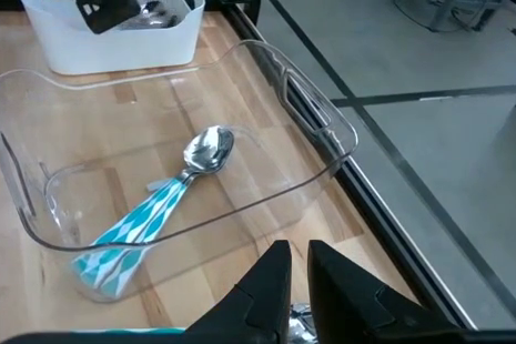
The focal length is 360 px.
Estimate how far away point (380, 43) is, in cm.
258.2
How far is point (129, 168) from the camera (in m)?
0.368
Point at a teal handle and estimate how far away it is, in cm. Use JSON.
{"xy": [104, 267], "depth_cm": 28.0}
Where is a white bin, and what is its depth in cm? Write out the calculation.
Pixel: (82, 51)
Edges: (38, 37), (196, 37)
Size in the image = 196 - 38 = 158 px
Real size: about 18.0 cm
Depth = focal length * real size / size in the image = 360 * 18.0 / 158 = 41.0 cm
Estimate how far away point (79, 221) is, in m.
0.320
